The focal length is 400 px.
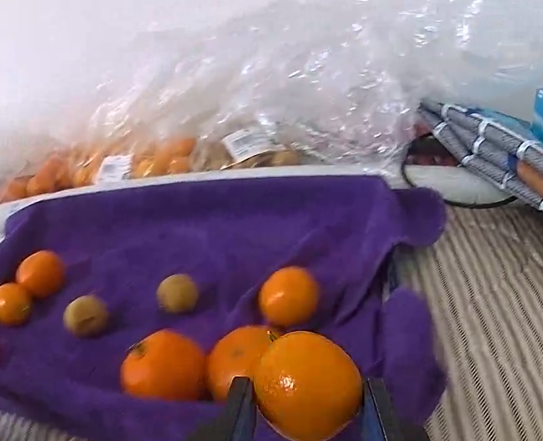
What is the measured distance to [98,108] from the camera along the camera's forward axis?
46.9 centimetres

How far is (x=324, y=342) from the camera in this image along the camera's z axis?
112 mm

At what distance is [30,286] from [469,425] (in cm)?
30.7

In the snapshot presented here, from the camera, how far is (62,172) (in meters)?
0.466

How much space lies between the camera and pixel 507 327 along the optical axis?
200 mm

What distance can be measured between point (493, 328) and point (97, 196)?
339 mm

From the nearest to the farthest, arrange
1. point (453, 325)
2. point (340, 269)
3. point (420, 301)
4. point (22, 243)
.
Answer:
1. point (420, 301)
2. point (453, 325)
3. point (340, 269)
4. point (22, 243)

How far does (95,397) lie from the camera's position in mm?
158

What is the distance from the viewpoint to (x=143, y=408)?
152mm

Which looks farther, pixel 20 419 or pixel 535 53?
pixel 535 53

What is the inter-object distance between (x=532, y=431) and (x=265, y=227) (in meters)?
0.228

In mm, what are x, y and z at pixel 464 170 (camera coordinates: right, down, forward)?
(164, -48, 317)

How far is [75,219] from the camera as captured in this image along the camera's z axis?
1.150ft

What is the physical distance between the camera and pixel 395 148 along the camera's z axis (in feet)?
1.007

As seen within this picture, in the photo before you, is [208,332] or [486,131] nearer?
[208,332]

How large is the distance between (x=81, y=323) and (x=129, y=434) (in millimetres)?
92

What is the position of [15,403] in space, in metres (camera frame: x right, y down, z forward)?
(-0.146, 0.093, 0.173)

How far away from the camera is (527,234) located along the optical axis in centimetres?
27.6

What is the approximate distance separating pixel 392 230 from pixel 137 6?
407 mm

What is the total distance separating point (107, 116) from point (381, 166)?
0.341 meters

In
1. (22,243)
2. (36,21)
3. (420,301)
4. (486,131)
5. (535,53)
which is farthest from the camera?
(36,21)

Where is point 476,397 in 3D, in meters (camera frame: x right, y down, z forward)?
(0.102, 0.085, 0.166)
